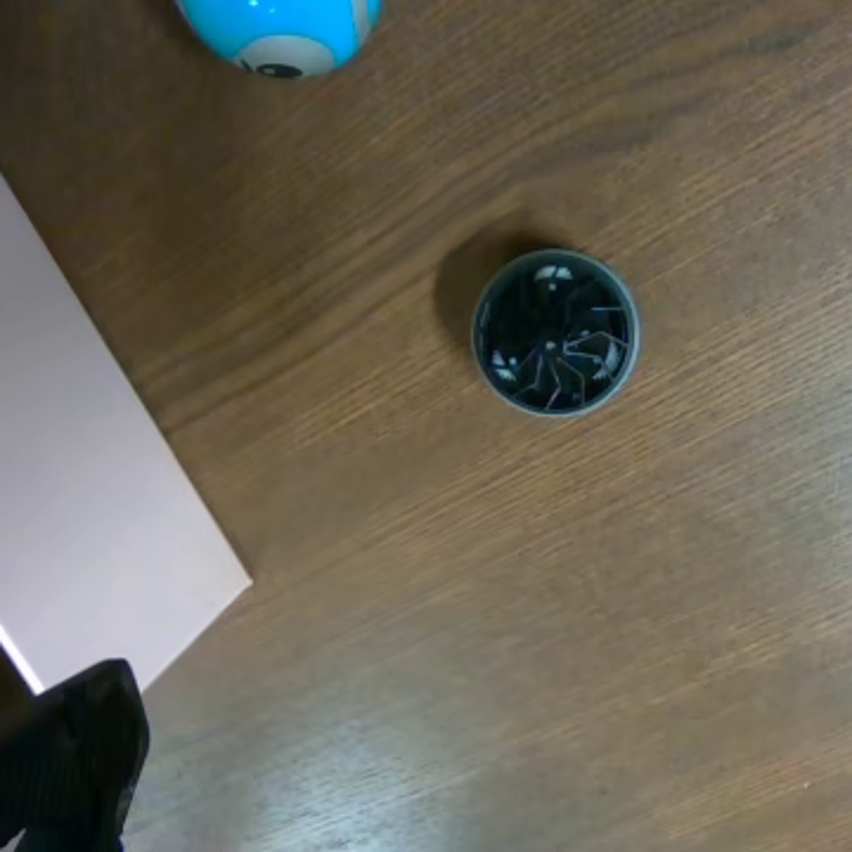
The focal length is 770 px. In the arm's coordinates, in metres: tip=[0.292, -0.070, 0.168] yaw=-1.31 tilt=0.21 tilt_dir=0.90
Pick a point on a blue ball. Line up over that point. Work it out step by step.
Blue ball: at (285, 36)
Where the gripper would land: (577, 409)
Offset right in the picture ≈ -0.078 m
Offset up in the picture ≈ 0.106 m
Picture right, in the arm's axes = (cos(yaw), sin(yaw)) = (cos(-1.31), sin(-1.31)) = (0.258, -0.966)
Picture up, in the arm's axes = (-sin(yaw), cos(yaw)) = (0.966, 0.258)
Move = offset right * picture right + offset up * picture up = -0.078 * (0.258, -0.966) + 0.106 * (0.966, 0.258) = (0.082, 0.103) m
Target = tip + move = (0.292, -0.070) + (0.082, 0.103) = (0.374, 0.033) m
Distance to move = sqrt(0.082^2 + 0.103^2) = 0.132 m
Lined up before the move (within 0.02 m)? 0.132 >= 0.02, so no
